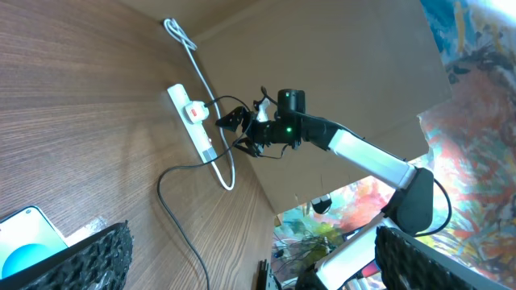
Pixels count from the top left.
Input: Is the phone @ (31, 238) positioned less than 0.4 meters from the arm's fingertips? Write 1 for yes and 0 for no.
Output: 1
